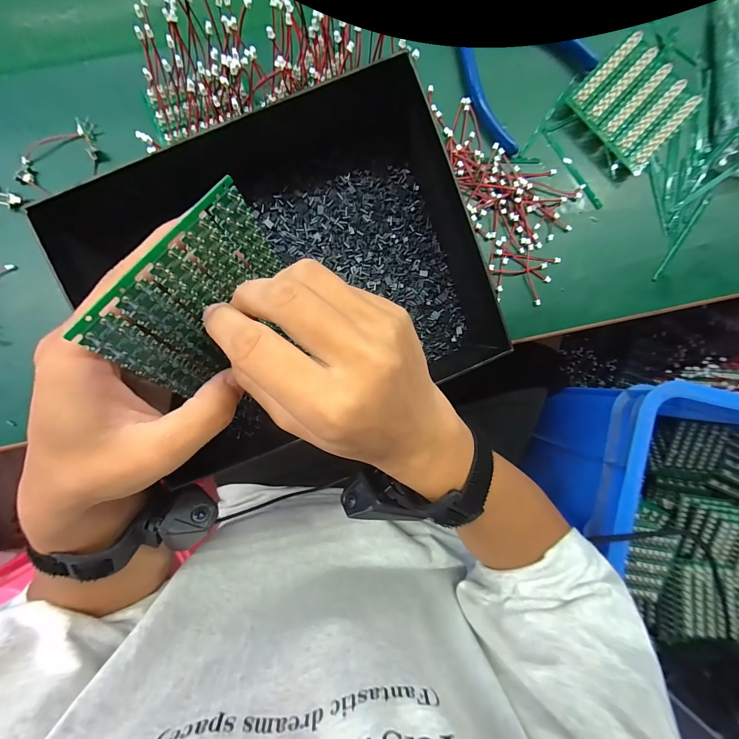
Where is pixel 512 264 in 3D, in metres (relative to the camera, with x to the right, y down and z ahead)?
(0.125, -0.091, 0.283)

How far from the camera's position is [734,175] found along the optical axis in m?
0.289

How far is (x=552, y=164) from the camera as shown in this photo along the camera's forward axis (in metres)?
0.285

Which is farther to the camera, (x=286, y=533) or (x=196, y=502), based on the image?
(x=286, y=533)

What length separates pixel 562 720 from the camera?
173mm

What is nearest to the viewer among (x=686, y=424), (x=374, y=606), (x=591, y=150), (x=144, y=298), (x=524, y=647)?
(x=144, y=298)

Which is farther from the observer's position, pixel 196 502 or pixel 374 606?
pixel 374 606

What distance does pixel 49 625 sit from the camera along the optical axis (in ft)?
0.698

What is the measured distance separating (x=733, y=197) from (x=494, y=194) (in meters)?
0.226

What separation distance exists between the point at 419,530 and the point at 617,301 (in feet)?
1.030

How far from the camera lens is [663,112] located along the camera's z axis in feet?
0.902

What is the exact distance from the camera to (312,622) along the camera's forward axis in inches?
9.60

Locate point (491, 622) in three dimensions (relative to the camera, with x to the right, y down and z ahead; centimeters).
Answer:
(9.0, 18.7, 24.0)

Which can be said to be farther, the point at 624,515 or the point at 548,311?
the point at 624,515

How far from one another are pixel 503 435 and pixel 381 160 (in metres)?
0.367

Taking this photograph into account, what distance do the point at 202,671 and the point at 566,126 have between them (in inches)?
19.91

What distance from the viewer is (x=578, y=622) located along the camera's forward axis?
210mm

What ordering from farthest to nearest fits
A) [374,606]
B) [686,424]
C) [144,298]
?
1. [686,424]
2. [374,606]
3. [144,298]

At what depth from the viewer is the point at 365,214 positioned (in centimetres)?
23.6

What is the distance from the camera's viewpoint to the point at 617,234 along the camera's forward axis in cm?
29.0

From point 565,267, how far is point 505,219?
2.65 inches

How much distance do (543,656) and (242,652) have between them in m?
0.198

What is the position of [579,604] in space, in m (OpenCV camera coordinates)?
(0.142, 0.158, 0.220)
